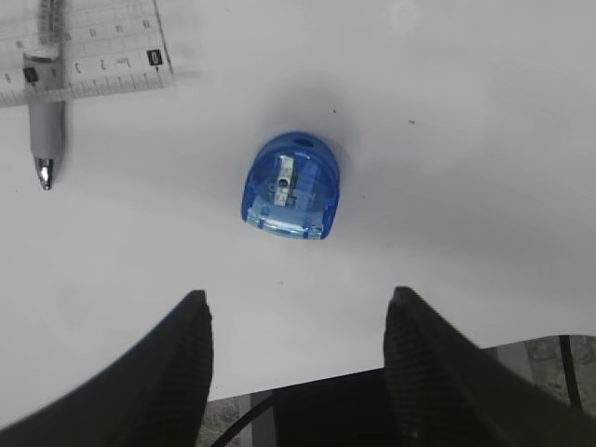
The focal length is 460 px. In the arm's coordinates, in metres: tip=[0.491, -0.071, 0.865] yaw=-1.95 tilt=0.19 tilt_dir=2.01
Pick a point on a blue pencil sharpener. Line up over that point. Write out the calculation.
Blue pencil sharpener: pixel (291, 199)
Going straight down, the gripper lands at: (312, 195)
Gap right in the picture ≈ -0.008 m
Gap up in the picture ≈ -0.002 m
Picture right, in the arm's axes = (cos(yaw), sin(yaw)) = (cos(-1.95), sin(-1.95)) = (-0.370, -0.929)
Picture up, in the arm's axes = (-sin(yaw), cos(yaw)) = (0.929, -0.370)
Move = gap right × picture right + gap up × picture up = -0.008 × (-0.370, -0.929) + (-0.002) × (0.929, -0.370) = (0.001, 0.008) m
Target = tip + move = (0.491, -0.071) + (0.001, 0.008) = (0.492, -0.063) m
Distance to move = √(0.001² + 0.008²) = 0.008 m
Lined up before moving (within 0.02 m)? 0.008 < 0.02, so yes
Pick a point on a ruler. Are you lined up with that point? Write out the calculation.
Ruler: pixel (113, 41)
Going straight down, the gripper lands at: (312, 195)
Gap right in the picture ≈ -0.069 m
Gap up in the picture ≈ 0.050 m
Picture right, in the arm's axes = (cos(yaw), sin(yaw)) = (cos(-1.95), sin(-1.95)) = (-0.370, -0.929)
Picture up, in the arm's axes = (-sin(yaw), cos(yaw)) = (0.929, -0.370)
Move = gap right × picture right + gap up × picture up = -0.069 × (-0.370, -0.929) + 0.050 × (0.929, -0.370) = (0.072, 0.046) m
Target = tip + move = (0.491, -0.071) + (0.072, 0.046) = (0.563, -0.025) m
Distance to move = √(0.072² + 0.046²) = 0.085 m
Lined up (within 0.02 m)? 0.085 ≥ 0.02, so no
